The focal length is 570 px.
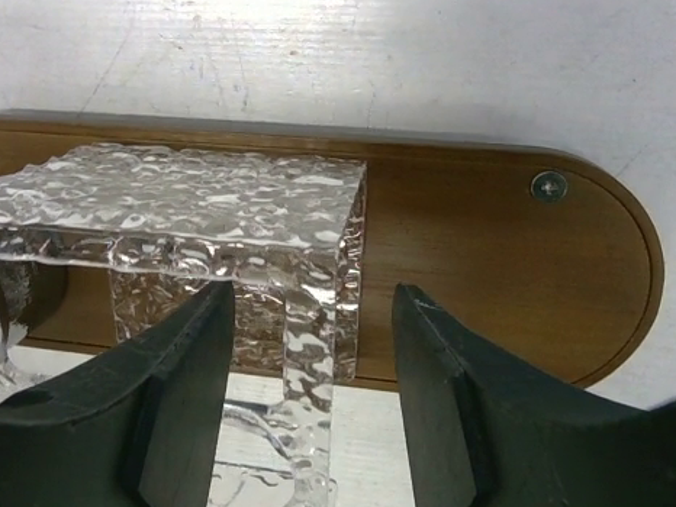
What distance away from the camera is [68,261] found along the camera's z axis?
0.132 meters

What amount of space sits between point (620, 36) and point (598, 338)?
108 mm

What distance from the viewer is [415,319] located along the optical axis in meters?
0.115

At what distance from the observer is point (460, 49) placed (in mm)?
204

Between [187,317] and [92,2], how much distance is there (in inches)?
6.37

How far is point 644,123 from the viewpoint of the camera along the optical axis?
206mm

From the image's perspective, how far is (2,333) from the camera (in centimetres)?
14.9

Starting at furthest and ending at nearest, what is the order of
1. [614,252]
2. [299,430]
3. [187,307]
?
1. [614,252]
2. [299,430]
3. [187,307]

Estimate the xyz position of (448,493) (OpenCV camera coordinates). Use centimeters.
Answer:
(1.7, 3.6, 8.7)

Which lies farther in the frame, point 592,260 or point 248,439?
point 592,260

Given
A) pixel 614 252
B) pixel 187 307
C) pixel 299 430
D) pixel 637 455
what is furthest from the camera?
pixel 614 252

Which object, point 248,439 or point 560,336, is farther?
point 560,336

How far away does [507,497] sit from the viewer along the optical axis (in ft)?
0.203

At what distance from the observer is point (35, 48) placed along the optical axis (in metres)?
0.222

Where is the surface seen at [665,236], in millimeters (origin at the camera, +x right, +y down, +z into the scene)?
(126, -7, 222)

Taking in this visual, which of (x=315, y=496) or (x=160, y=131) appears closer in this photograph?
(x=315, y=496)

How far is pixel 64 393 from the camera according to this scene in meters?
0.075

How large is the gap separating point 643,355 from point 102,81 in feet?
0.819

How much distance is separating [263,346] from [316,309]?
106 millimetres

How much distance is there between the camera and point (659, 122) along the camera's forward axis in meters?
0.206

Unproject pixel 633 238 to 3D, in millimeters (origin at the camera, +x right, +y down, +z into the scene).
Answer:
(101, -5, 197)

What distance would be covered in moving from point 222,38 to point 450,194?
10.4 centimetres

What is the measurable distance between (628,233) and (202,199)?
0.143m
